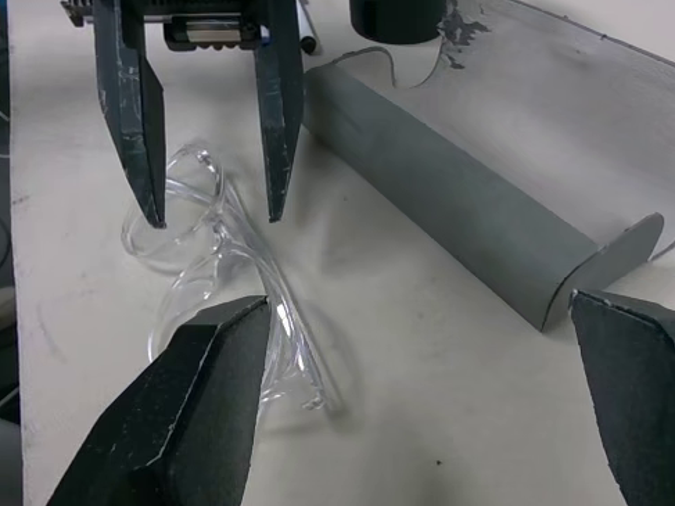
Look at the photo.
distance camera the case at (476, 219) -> About 168 millimetres from the camera.
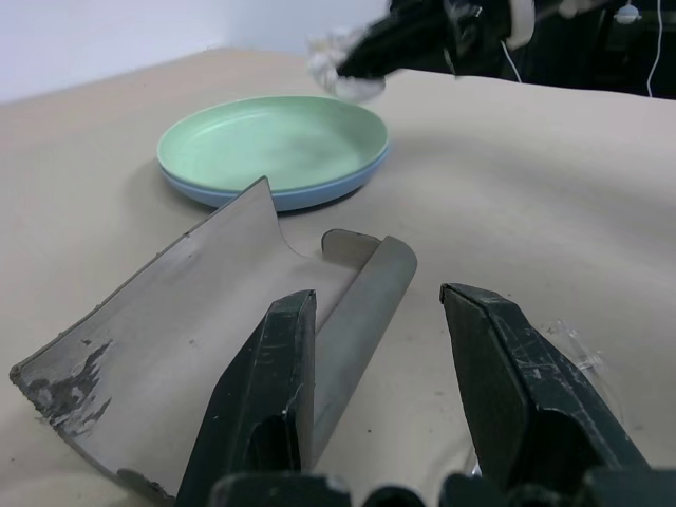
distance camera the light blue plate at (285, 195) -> About 276 millimetres from the camera.
